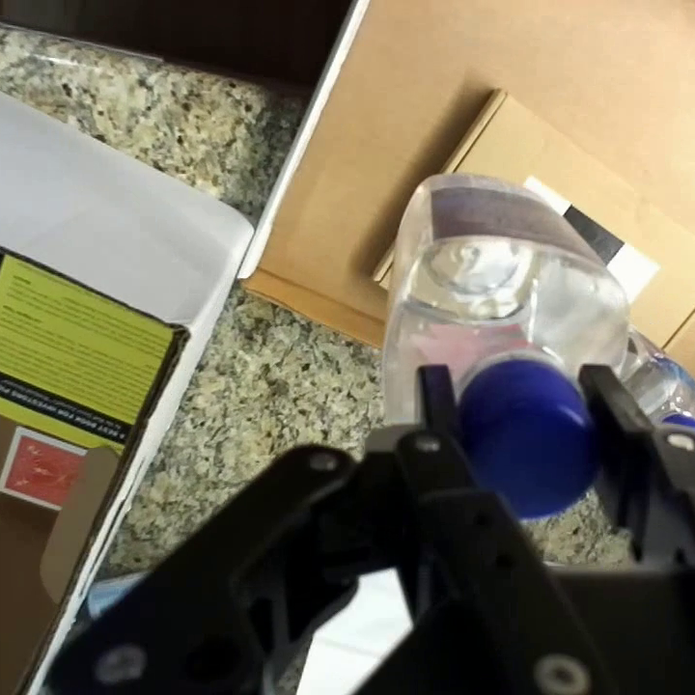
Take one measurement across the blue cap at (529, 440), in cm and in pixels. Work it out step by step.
Actual span ≈ 3.4 cm
Edge pixels: (507, 361), (551, 514)
Apparent span = √((551 - 507)² + (514 - 361)²) = 159 px
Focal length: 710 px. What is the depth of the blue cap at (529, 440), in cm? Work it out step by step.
Distance from the camera = focal length × actual span / apparent span = 710 × 3.4 / 159 = 15.2 cm
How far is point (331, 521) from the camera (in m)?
0.113
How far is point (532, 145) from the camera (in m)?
0.500
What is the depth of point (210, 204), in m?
0.505
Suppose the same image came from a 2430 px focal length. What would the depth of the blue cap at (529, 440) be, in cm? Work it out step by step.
Distance from the camera = focal length × actual span / apparent span = 2430 × 3.4 / 159 = 52.0 cm
